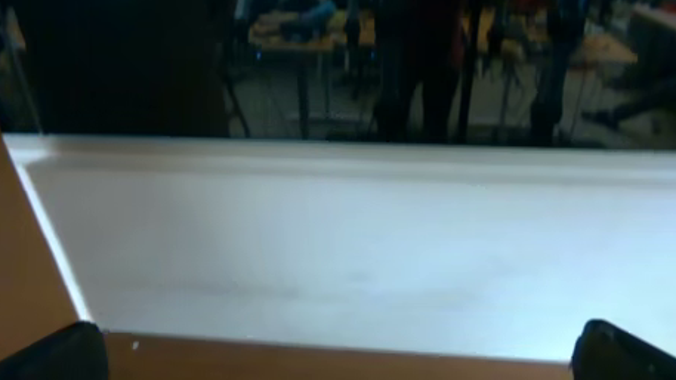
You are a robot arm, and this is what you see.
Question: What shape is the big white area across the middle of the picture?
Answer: It is roughly a wide, flat four-sided shape.

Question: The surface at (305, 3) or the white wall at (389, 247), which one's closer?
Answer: The surface at (305, 3).

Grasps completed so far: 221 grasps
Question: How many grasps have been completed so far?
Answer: 221 grasps

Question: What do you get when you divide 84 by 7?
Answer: 12

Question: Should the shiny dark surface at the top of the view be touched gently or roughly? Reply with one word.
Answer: Gently

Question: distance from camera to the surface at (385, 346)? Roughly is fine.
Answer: Around 875 mm.

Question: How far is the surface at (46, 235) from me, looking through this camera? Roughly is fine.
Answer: Around 824 mm.

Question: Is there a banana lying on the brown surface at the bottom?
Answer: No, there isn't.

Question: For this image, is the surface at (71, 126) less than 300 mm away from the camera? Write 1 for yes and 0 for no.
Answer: 0

